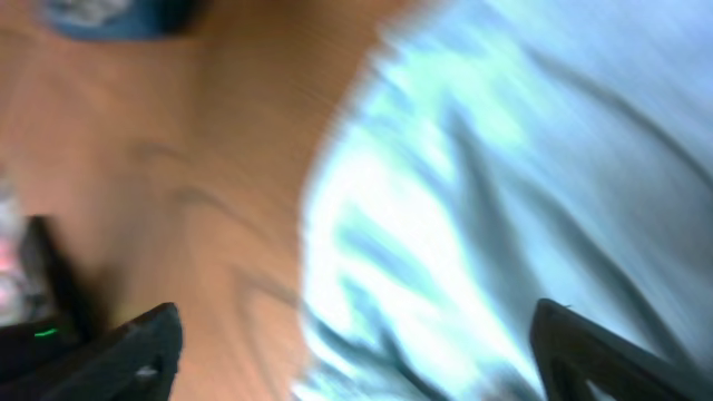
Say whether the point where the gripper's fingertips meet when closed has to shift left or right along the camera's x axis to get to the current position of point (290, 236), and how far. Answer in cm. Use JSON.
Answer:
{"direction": "left", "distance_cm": 4.0}

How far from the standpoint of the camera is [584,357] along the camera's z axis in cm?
7.5

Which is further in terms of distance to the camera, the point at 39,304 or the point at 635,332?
the point at 39,304

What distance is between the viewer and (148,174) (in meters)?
0.336

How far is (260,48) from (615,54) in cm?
22.5

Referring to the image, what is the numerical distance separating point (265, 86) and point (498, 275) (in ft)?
0.661

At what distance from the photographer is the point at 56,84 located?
492mm

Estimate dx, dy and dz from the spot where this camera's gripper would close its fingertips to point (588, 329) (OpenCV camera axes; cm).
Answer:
(5.0, -0.8, -2.0)

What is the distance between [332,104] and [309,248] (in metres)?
0.092

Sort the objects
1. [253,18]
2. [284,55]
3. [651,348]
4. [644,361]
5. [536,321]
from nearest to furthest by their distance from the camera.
[644,361] < [536,321] < [651,348] < [284,55] < [253,18]

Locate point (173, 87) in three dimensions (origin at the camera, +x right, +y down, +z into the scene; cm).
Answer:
(-16.6, -10.3, 33.2)

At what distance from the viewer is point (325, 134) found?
0.228 m

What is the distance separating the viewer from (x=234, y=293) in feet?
0.835

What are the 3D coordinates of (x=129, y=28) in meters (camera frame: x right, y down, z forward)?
(-0.205, -0.157, 0.329)

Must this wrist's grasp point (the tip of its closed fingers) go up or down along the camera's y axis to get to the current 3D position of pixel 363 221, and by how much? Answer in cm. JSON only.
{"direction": "up", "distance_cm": 2.2}

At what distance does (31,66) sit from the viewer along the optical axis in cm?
55.4

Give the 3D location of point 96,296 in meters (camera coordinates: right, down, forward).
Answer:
(-0.257, 0.098, 0.358)

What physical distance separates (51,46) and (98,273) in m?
0.383

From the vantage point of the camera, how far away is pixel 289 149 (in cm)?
24.3

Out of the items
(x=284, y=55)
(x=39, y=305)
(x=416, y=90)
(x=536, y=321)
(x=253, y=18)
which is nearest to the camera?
(x=536, y=321)

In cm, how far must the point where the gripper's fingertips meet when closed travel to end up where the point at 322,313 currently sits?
12.3

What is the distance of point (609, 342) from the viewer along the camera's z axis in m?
0.069

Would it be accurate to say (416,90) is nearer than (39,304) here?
Yes

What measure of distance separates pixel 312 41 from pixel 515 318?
20.6 centimetres

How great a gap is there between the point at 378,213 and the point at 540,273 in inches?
3.32

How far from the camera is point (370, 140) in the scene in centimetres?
20.9
